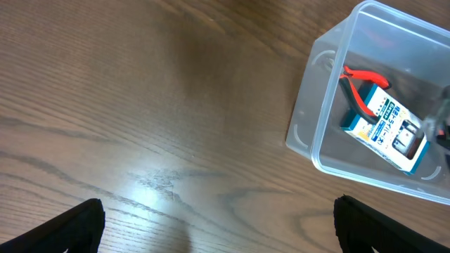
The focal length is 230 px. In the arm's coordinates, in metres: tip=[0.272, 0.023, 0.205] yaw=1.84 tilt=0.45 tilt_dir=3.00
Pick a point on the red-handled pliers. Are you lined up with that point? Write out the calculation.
Red-handled pliers: pixel (363, 74)
Spot straight below the gripper: (195, 144)
Offset right in the picture ~ 0.243 m
Offset up in the picture ~ 0.101 m
Picture right, in the arm's axes = (cos(yaw), sin(yaw)) = (cos(1.84), sin(1.84)) = (-0.266, 0.964)
Picture up, in the arm's axes = (-sin(yaw), cos(yaw)) = (-0.964, -0.266)
Move = offset right * picture right + offset up * picture up = 0.243 * (-0.266, 0.964) + 0.101 * (-0.964, -0.266) = (-0.162, 0.207) m
New position = tip + move = (0.272, 0.023) + (-0.162, 0.207) = (0.110, 0.230) m
Length of the move = sqrt((-0.162)**2 + 0.207**2) = 0.263 m
Lined up (within 0.02 m)? 0.263 >= 0.02, so no
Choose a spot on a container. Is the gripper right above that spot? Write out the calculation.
Container: pixel (382, 41)
Spot straight below the gripper: (195, 144)
Offset right in the picture ~ 0.239 m
Offset up in the picture ~ 0.137 m
Picture right, in the arm's axes = (cos(yaw), sin(yaw)) = (cos(1.84), sin(1.84)) = (-0.266, 0.964)
Picture up, in the arm's axes = (-sin(yaw), cos(yaw)) = (-0.964, -0.266)
Move = offset right * picture right + offset up * picture up = 0.239 * (-0.266, 0.964) + 0.137 * (-0.964, -0.266) = (-0.196, 0.194) m
New position = tip + move = (0.272, 0.023) + (-0.196, 0.194) = (0.076, 0.217) m
Length of the move = sqrt((-0.196)**2 + 0.194**2) = 0.276 m
Lined up (within 0.02 m)? 0.276 >= 0.02, so no
